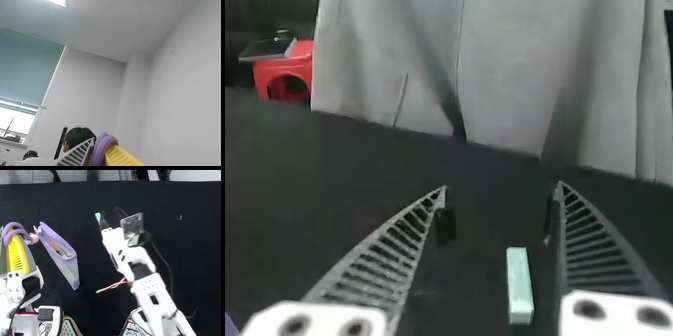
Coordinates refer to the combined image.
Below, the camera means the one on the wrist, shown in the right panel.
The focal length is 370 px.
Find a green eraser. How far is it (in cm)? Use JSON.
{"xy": [519, 282], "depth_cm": 29.4}
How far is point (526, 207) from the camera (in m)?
0.375
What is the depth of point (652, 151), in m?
0.511
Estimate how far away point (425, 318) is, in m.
0.279
